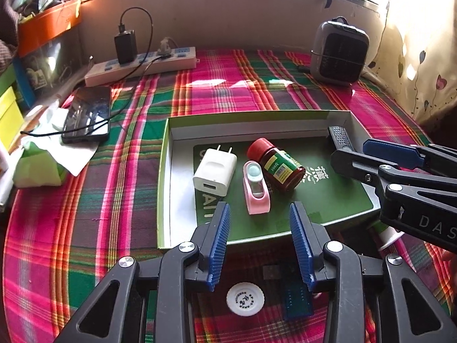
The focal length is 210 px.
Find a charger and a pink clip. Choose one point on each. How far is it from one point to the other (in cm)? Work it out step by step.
Charger: at (215, 173), depth: about 18.5 cm
Pink clip: at (257, 189), depth: about 18.2 cm
Offset in the image plane: about 4.1 cm
Depth offset = 18.5 - 18.2 = 0.3 cm
Distance = sqrt(offset in the image plane^2 + depth offset^2) = sqrt(4.1^2 + 0.3^2) = 4.1 cm
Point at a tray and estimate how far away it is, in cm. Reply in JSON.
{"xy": [163, 168], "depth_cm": 17.6}
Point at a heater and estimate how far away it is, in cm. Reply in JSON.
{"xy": [339, 57], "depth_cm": 35.8}
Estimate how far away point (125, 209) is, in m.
0.17
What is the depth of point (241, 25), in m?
0.46
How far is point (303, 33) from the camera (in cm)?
50.2
